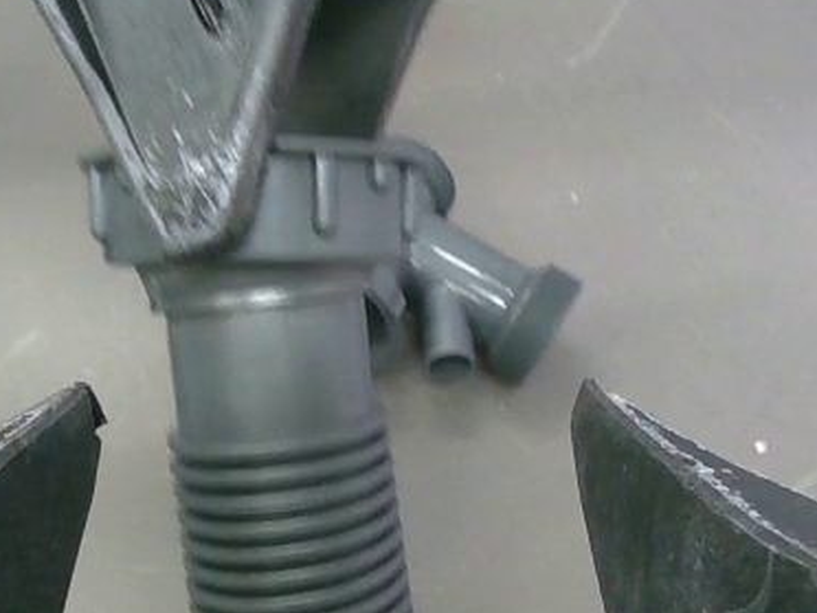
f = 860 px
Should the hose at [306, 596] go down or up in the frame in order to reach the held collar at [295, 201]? up
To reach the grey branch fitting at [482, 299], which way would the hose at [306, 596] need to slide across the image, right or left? right
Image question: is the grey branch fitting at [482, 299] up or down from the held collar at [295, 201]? down
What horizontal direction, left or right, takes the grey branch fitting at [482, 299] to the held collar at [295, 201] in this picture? left
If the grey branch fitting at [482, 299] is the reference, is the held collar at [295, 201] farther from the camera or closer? closer
